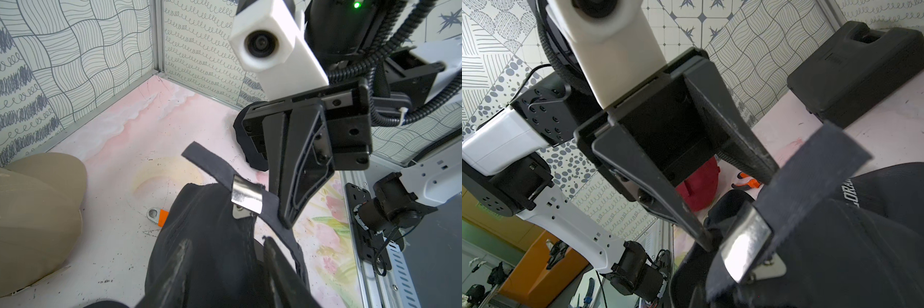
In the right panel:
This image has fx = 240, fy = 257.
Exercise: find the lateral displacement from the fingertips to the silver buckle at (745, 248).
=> right 0.5 in
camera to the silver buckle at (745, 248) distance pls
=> 3.1 in
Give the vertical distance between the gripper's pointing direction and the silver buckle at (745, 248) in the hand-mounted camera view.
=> up 1.1 in
